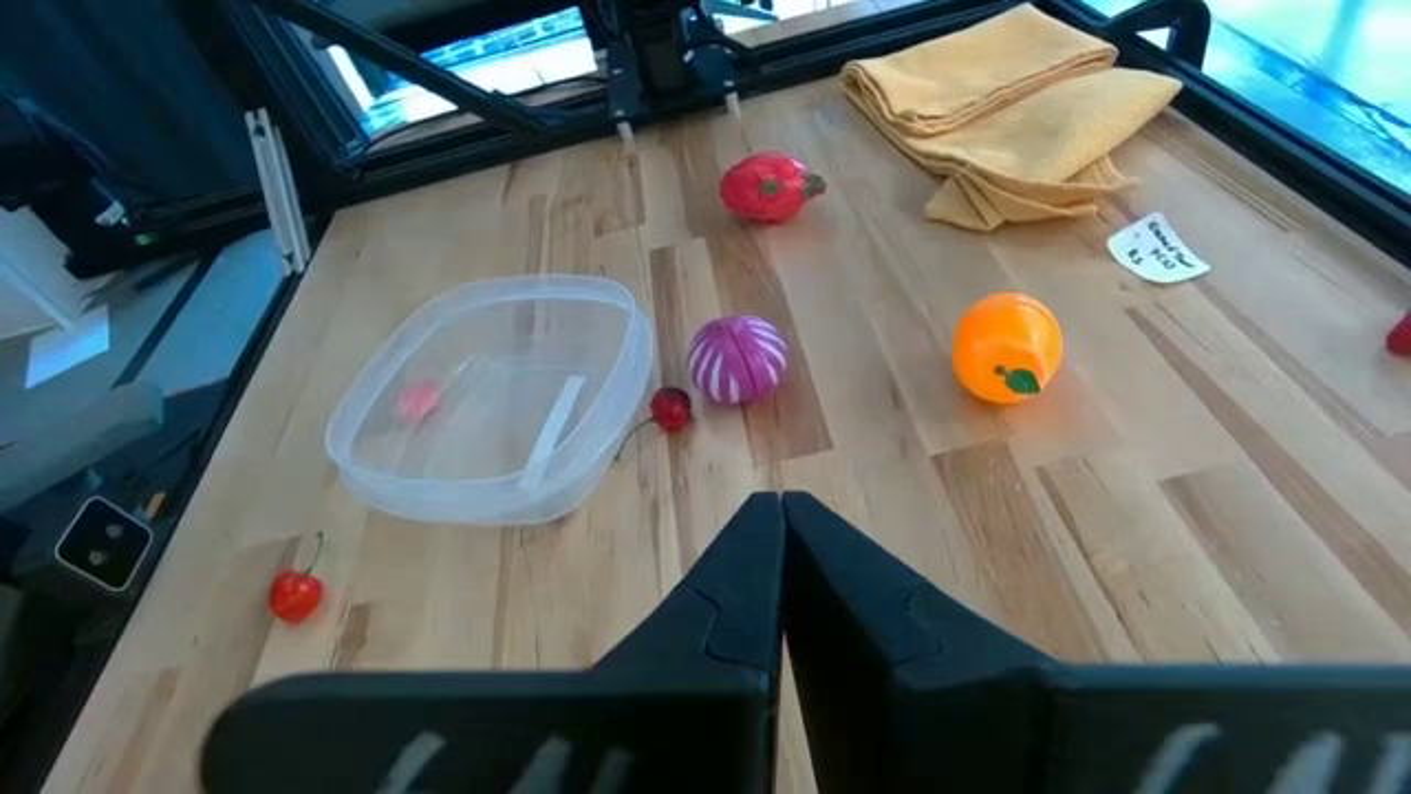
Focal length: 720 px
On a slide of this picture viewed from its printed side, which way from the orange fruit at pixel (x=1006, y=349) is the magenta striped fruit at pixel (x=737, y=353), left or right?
Left
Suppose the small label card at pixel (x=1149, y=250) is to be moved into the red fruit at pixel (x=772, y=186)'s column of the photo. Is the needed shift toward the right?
No
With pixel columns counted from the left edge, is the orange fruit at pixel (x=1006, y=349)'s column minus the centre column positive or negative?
Positive
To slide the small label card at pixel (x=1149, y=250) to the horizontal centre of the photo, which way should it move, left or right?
Left
